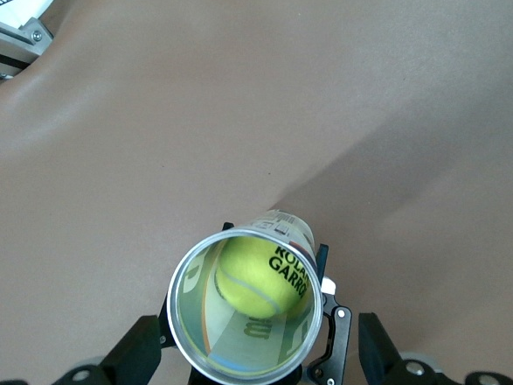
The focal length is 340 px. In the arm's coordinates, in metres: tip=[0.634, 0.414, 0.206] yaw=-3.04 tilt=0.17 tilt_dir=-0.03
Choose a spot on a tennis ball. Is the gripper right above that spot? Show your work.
Tennis ball: pixel (260, 278)
Where the gripper would land: (266, 305)
Error right in the image ~ -0.002 m
Error up in the image ~ 0.015 m
Image right, in the arm's axes = (cos(yaw), sin(yaw)) = (cos(-3.04), sin(-3.04)) = (-0.995, -0.101)
Image up, in the arm's axes = (-sin(yaw), cos(yaw)) = (0.101, -0.995)
Move = error right * image right + error up * image up = -0.002 * (-0.995, -0.101) + 0.015 * (0.101, -0.995) = (0.004, -0.015) m
Goal = tip + move = (0.634, 0.414) + (0.004, -0.015) = (0.638, 0.399) m
Distance to move = sqrt(0.004**2 + (-0.015)**2) = 0.016 m
Lined up (within 0.02 m)? 0.016 < 0.02, so yes
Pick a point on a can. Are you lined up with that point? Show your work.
Can: pixel (239, 350)
Where the gripper would land: (266, 305)
Error right in the image ~ -0.012 m
Error up in the image ~ -0.020 m
Image right, in the arm's axes = (cos(yaw), sin(yaw)) = (cos(-3.04), sin(-3.04)) = (-0.995, -0.101)
Image up, in the arm's axes = (-sin(yaw), cos(yaw)) = (0.101, -0.995)
Move = error right * image right + error up * image up = -0.012 * (-0.995, -0.101) + (-0.020) * (0.101, -0.995) = (0.010, 0.021) m
Goal = tip + move = (0.634, 0.414) + (0.010, 0.021) = (0.644, 0.435) m
Distance to move = sqrt(0.010**2 + 0.021**2) = 0.023 m
Lined up (within 0.02 m)? 0.023 >= 0.02, so no
